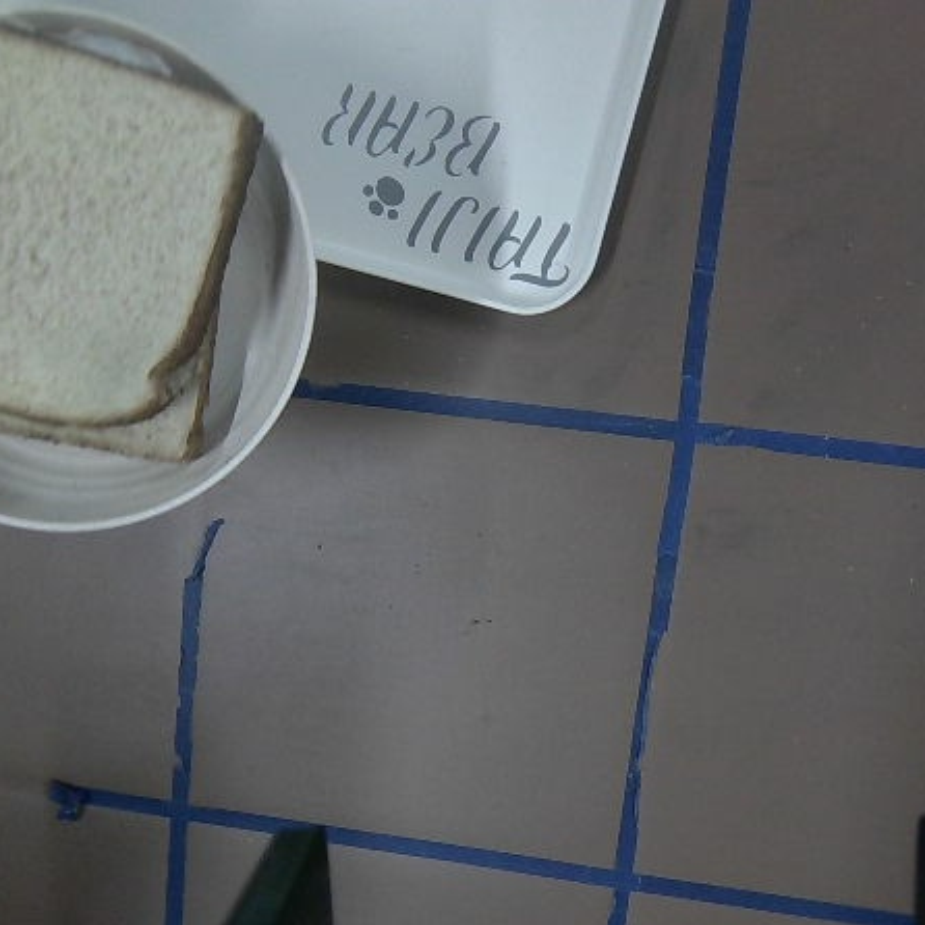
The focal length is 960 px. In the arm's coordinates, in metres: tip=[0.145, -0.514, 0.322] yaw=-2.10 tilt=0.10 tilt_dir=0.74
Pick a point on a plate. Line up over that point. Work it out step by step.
Plate: at (270, 351)
Spot straight below the gripper: (636, 558)
Error right in the image ≈ -0.140 m
Error up in the image ≈ 0.099 m
Image right, in the arm's axes = (cos(yaw), sin(yaw)) = (cos(-2.10), sin(-2.10)) = (-0.505, -0.863)
Image up, in the arm's axes = (-sin(yaw), cos(yaw)) = (0.863, -0.505)
Move = error right × image right + error up × image up = -0.140 × (-0.505, -0.863) + 0.099 × (0.863, -0.505) = (0.156, 0.071) m
New position = tip + move = (0.145, -0.514) + (0.156, 0.071) = (0.301, -0.443) m
Length of the move = √(0.156² + 0.071²) = 0.171 m
Lined up before moving (within 0.02 m)? 0.171 ≥ 0.02, so no
